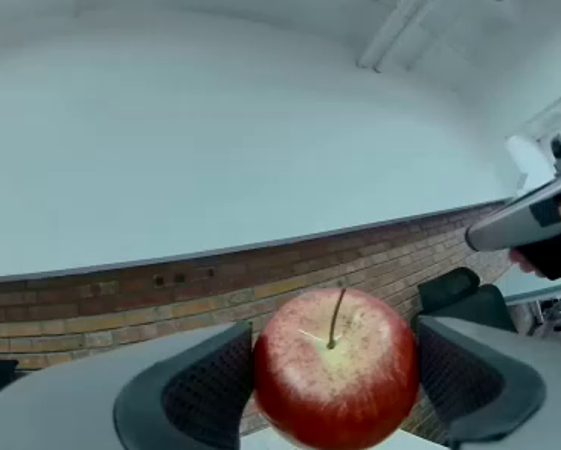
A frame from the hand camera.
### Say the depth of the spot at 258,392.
~3.2 in

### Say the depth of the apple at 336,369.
~2.7 in

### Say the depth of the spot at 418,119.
~60.7 in

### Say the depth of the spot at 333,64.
~57.8 in

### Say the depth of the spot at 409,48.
~66.9 in

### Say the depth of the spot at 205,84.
~41.0 in

